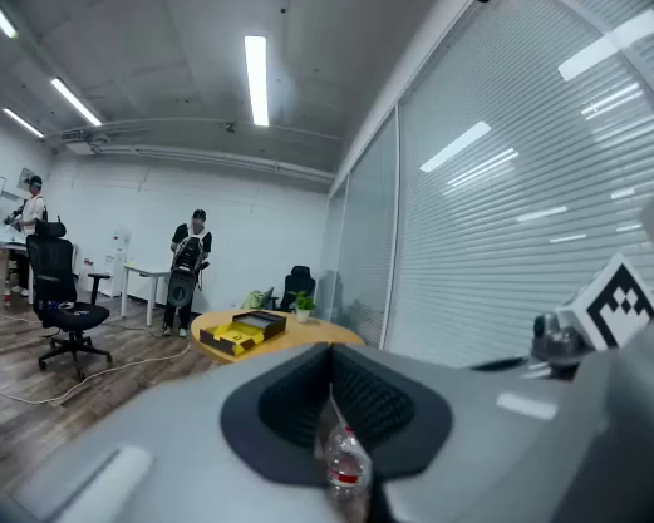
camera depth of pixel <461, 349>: 51.7 cm
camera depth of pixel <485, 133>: 46.4 cm
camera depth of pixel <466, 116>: 53.5 cm
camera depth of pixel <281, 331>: 105.9 cm
